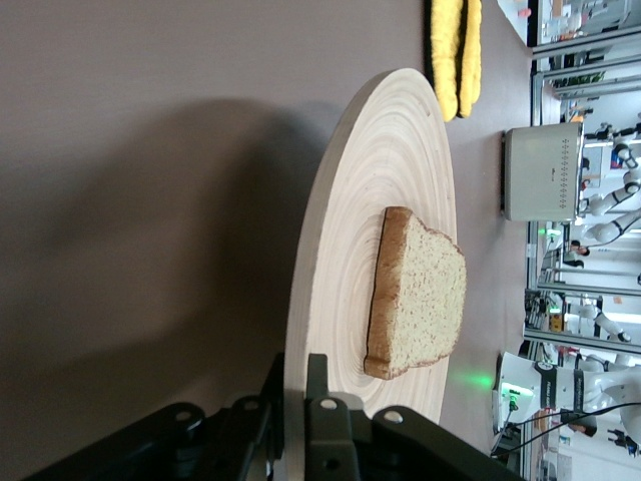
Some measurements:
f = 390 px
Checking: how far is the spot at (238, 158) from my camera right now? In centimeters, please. 22.5 centimeters
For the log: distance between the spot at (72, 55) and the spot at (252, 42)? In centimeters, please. 11.0 centimeters
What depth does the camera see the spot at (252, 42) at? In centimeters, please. 23.1 centimeters
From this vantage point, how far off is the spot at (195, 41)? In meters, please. 0.197 meters
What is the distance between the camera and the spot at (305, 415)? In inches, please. 4.6 inches
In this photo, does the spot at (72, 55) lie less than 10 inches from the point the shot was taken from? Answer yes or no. yes
